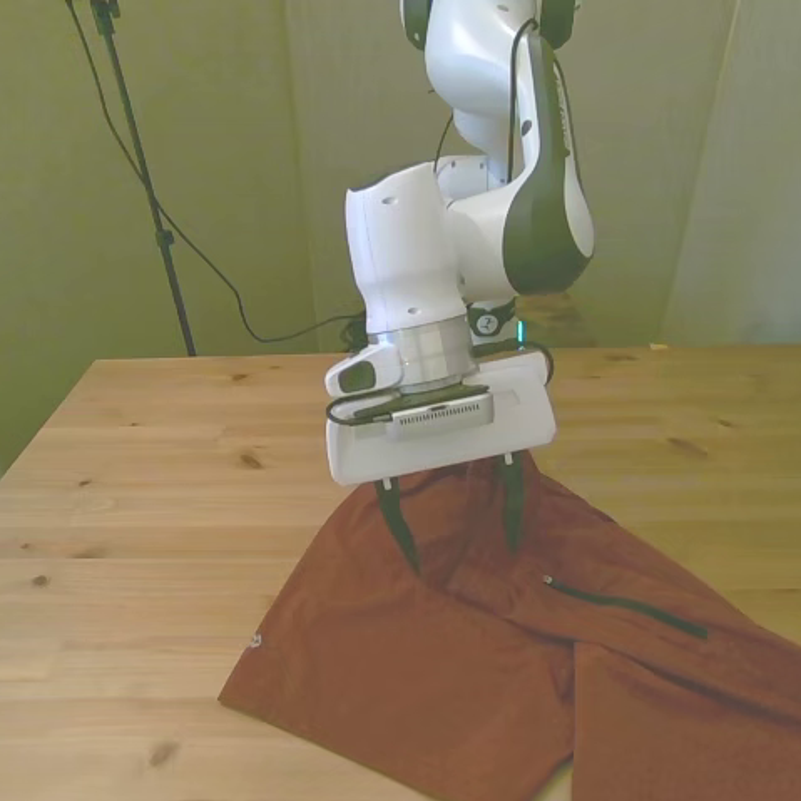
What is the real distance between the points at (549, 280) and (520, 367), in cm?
7.5
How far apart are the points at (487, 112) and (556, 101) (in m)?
0.11
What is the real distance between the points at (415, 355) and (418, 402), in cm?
4.4
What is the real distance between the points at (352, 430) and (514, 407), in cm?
14.1
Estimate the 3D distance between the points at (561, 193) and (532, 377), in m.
0.15
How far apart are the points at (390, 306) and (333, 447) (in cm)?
13.1
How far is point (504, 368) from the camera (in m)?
0.55
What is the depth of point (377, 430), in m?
0.56
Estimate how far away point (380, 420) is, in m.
0.56
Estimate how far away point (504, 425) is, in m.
0.56
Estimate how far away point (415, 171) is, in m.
0.51
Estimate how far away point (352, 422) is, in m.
0.56
